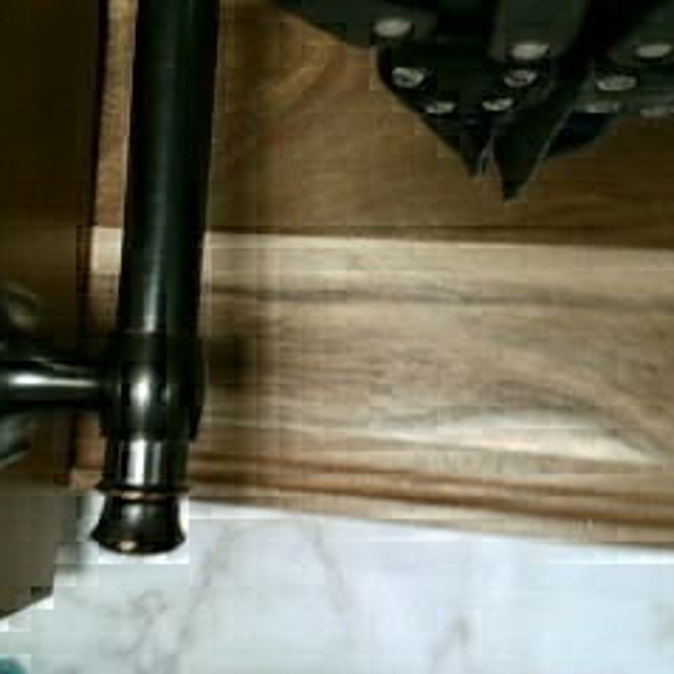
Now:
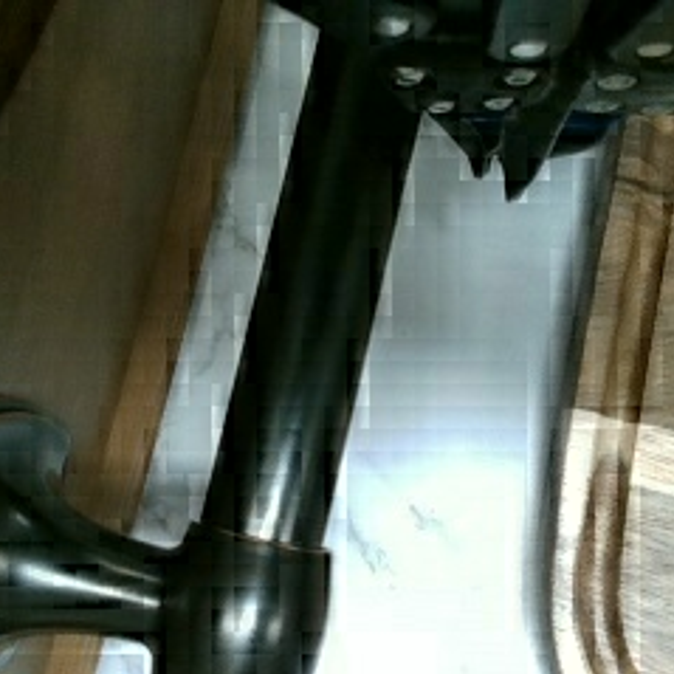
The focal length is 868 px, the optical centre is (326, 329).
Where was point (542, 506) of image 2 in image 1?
out of view
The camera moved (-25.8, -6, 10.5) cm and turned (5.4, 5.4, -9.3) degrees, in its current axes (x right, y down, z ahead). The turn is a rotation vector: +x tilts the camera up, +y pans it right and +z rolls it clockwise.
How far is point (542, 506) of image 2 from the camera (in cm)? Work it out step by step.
Match in image 1: out of view, so can't triangulate
Depth: about 21.5 cm
